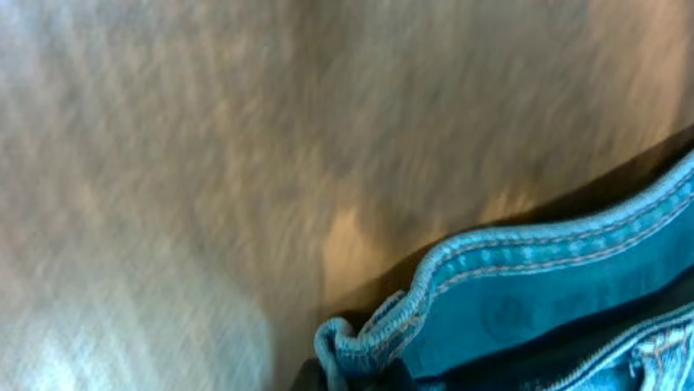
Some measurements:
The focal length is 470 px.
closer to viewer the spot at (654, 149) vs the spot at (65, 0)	The spot at (65, 0)
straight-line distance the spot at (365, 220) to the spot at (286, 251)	1.6 centimetres
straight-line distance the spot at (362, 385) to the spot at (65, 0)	7.8 centimetres
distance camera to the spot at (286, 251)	8.8 centimetres
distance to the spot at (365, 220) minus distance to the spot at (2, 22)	2.6 centimetres
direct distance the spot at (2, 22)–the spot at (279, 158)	4.2 centimetres
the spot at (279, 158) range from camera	8.0 centimetres
